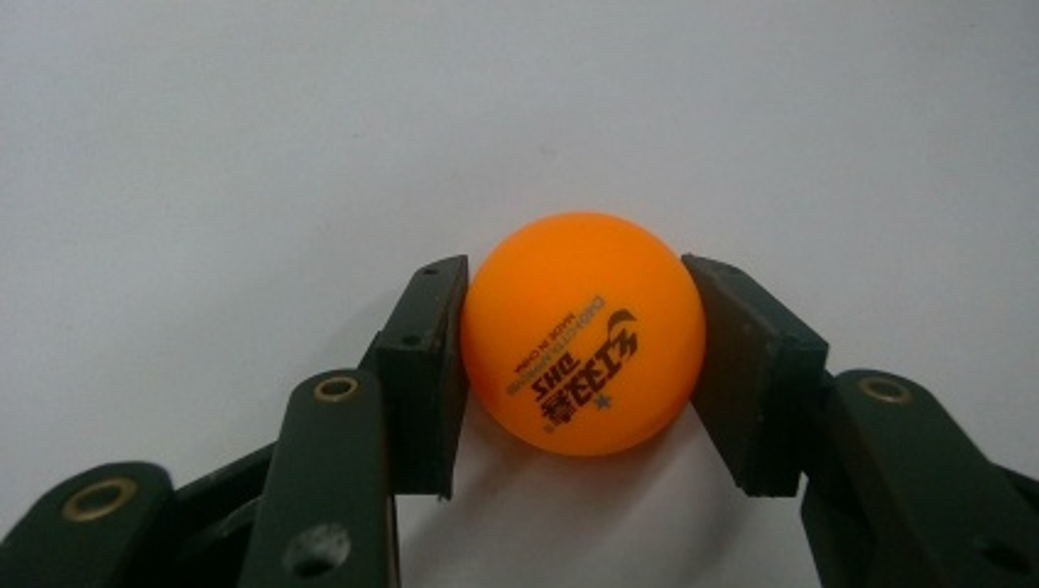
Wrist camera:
How wide do my fingers need to spread to hold the orange ping-pong ball? [centimeters] Round it. -> 3 centimeters
